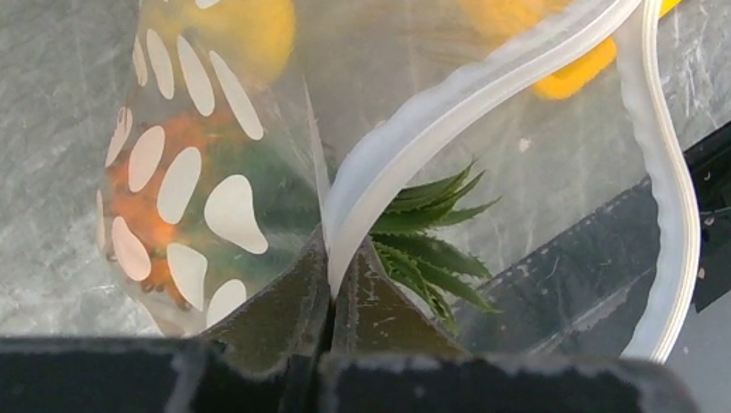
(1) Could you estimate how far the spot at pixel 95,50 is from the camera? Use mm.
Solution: It's 325 mm away.
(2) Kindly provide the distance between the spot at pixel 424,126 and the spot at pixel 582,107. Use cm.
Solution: My estimate is 34.3 cm.
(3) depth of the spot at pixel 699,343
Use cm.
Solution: Roughly 49.7 cm from the viewpoint.
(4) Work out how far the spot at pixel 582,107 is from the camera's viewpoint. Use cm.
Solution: I'd estimate 42.9 cm.
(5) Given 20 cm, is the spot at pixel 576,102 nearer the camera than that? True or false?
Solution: False
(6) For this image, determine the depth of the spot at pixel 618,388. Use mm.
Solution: Around 34 mm.
